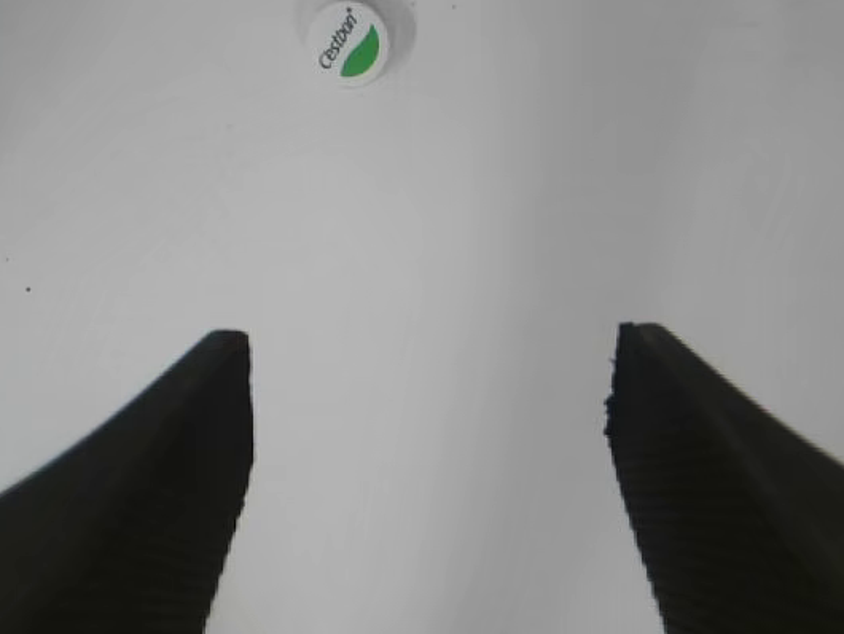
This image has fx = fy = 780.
<question>how far left right up down to get on the cap located at column 347, row 40
In cm, please. No need to be exact.</question>
<answer>3 to the left, 2 up</answer>
<question>How far ahead along the tool axis is the cap located at column 347, row 40 from the TCP in cm? No need to be exact.</question>
<answer>18</answer>
